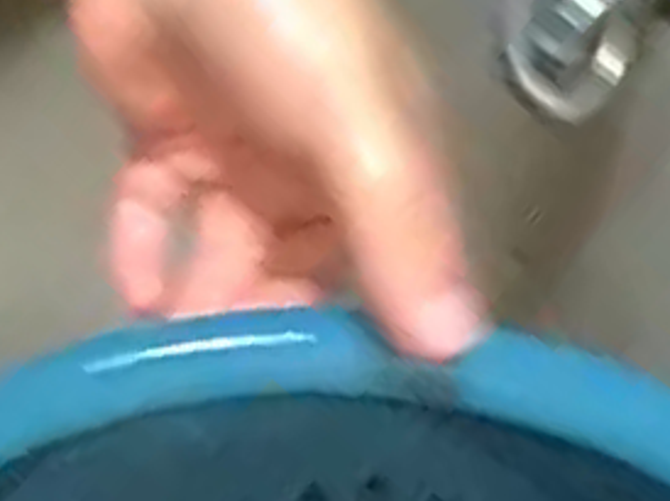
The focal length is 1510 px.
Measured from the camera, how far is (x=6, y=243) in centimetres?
141.9

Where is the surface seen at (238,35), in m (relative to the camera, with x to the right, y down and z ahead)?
(-0.021, -0.045, 0.321)

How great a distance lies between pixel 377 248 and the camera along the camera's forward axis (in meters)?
0.311

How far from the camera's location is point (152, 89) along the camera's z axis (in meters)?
0.353

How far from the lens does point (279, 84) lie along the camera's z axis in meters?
0.320

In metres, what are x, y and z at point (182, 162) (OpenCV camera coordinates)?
(-0.037, -0.022, 0.369)

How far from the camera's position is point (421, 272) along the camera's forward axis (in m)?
0.309

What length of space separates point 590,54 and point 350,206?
378 millimetres

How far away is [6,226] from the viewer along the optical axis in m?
1.419

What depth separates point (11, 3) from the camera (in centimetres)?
138.3

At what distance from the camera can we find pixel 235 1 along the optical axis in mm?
320

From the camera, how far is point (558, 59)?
654 millimetres

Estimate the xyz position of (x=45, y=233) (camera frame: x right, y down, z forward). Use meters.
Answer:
(-0.275, -0.017, 1.420)
